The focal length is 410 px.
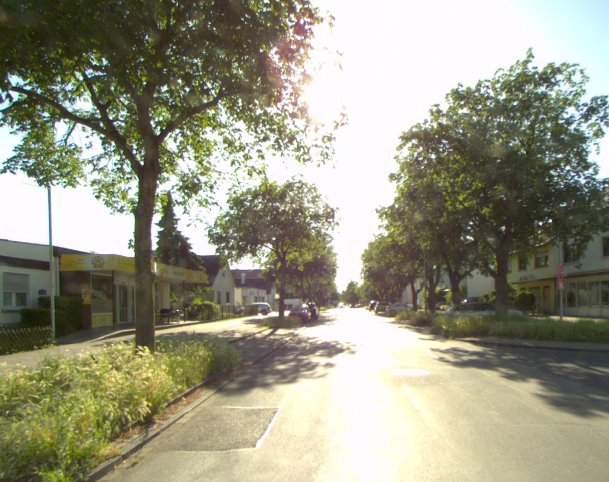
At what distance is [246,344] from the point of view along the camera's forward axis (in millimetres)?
16736

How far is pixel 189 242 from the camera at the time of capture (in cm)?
3205

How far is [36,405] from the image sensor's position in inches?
212

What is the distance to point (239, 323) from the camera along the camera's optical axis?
3010 cm

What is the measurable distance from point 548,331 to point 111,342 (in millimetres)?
16539

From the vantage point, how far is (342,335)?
65.0 feet

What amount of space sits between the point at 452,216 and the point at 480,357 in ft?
42.8

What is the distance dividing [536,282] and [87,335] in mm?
34599

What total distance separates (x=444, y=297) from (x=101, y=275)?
5060 cm

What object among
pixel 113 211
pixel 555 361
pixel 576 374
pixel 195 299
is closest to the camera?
pixel 576 374

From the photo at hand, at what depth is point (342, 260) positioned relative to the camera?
5368 cm

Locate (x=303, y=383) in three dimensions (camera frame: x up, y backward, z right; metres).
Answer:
(-2.98, -8.33, -0.02)

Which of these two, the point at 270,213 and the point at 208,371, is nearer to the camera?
the point at 208,371

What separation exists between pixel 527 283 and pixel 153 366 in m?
37.4

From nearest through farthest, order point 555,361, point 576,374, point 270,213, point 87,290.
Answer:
point 576,374 → point 555,361 → point 87,290 → point 270,213

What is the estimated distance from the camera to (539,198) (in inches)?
711

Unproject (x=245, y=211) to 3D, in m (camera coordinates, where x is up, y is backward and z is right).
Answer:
(1.59, -25.43, -3.46)

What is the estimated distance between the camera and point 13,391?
21.4 feet

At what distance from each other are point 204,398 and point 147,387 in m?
1.52

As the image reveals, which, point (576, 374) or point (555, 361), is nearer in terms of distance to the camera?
point (576, 374)

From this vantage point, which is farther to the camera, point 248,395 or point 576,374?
point 576,374

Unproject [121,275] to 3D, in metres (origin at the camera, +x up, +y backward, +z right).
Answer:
(-1.77, -20.61, -8.86)

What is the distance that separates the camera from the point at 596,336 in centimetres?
1306
